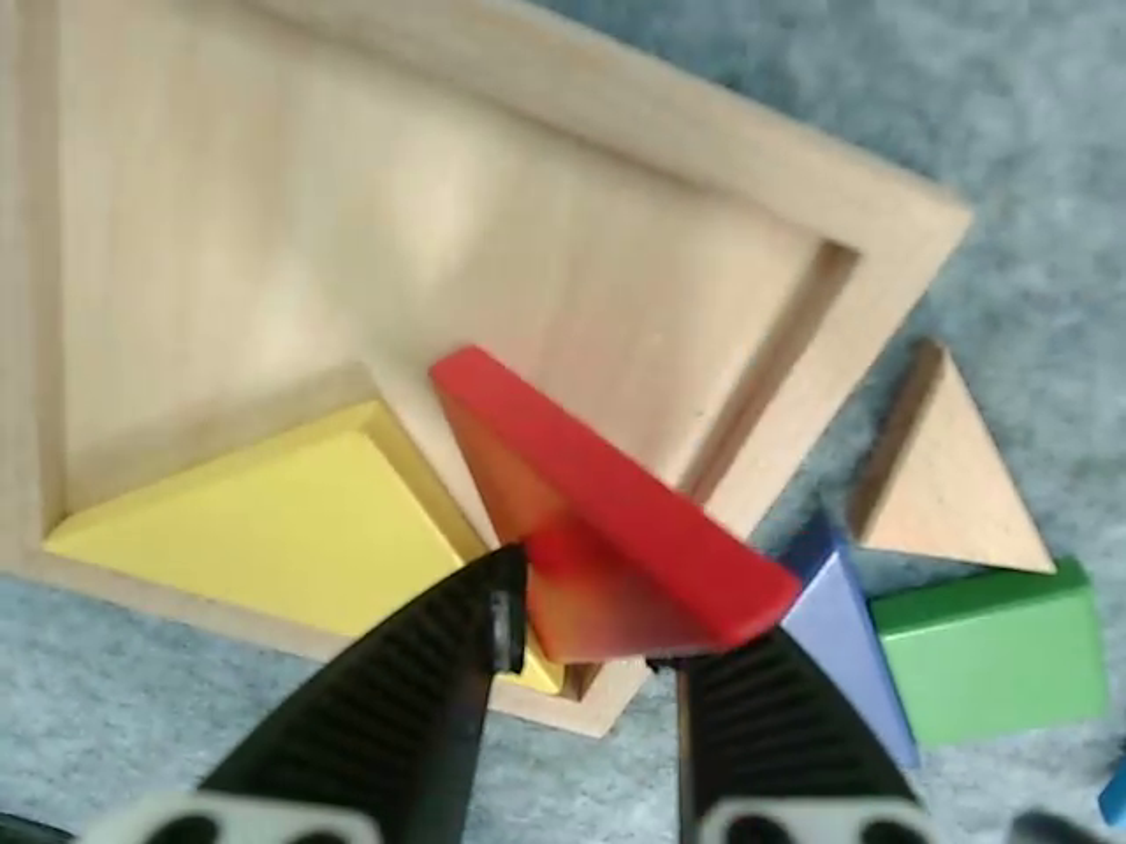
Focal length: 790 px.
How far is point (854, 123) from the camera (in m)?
0.100
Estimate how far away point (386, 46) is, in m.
0.091
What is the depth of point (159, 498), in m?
0.131
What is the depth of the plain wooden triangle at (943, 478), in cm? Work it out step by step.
Actual size ≈ 2.4 cm
Edges: (850, 524), (997, 452)
Apparent size = √((997 − 850)² + (524 − 452)²) = 164 px
Distance = focal length × actual size ÷ apparent size = 790 × 2.4 ÷ 164 = 11.6 cm
